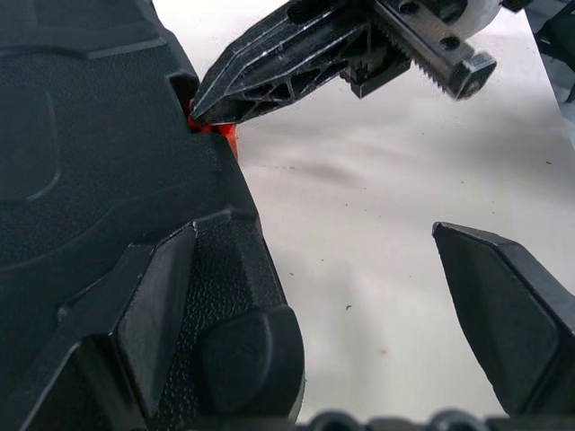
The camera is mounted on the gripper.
**What's the depth to the spot at (x=39, y=321)? Roughly is fine.**
9 cm

**what depth is the spot at (x=148, y=127) at
Roughly is fine.**
13 cm

**How far into the scene is the spot at (x=491, y=308), counting from the camera? Roughly is fine.**
8 cm

